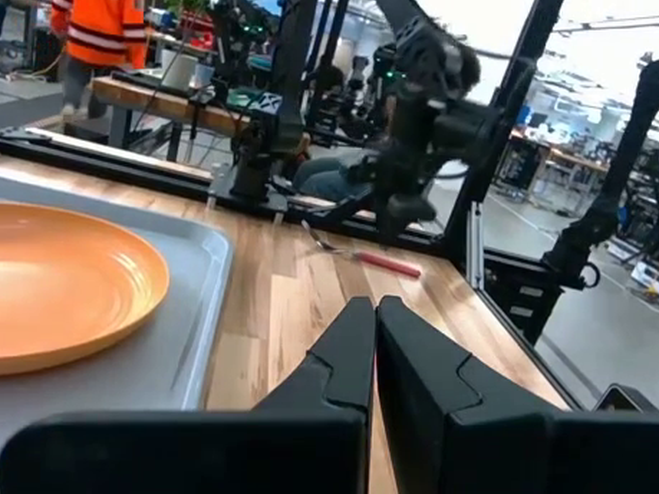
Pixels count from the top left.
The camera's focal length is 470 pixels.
Measure the gap from the fingertips to the plate. Use cm. About 41.5cm.
